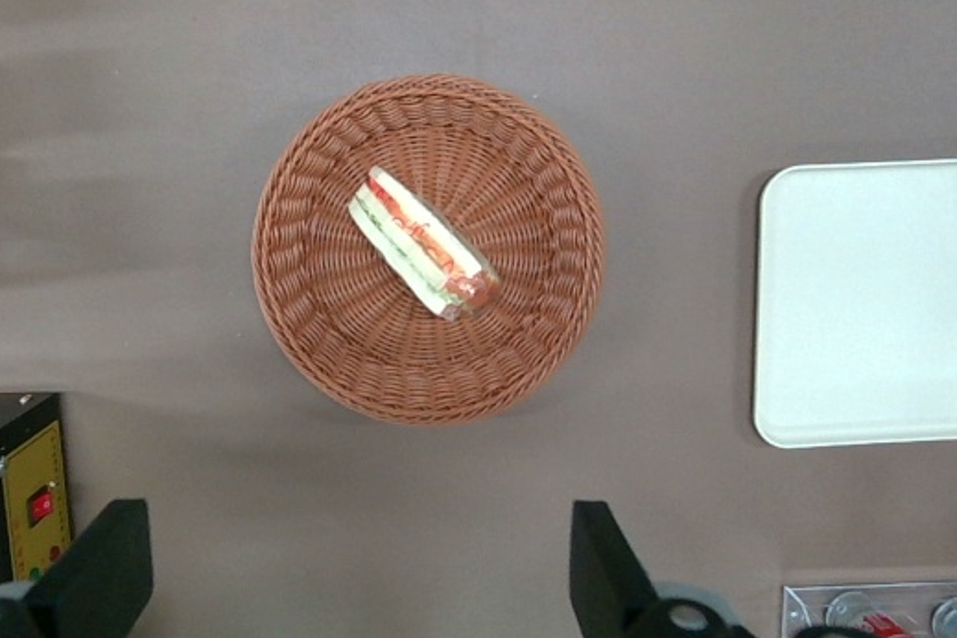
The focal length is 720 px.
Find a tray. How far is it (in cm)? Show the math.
Location: (880, 314)
Edge pixels: (879, 163), (879, 441)
Apparent size = 441 - 163 = 278 px
Actual size ≈ 25.3 cm
Depth = focal length · actual size / apparent size = 720 · 25.3 / 278 = 65.5 cm
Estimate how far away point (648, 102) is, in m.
0.608
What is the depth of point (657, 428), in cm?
65.3
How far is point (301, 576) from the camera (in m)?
0.666
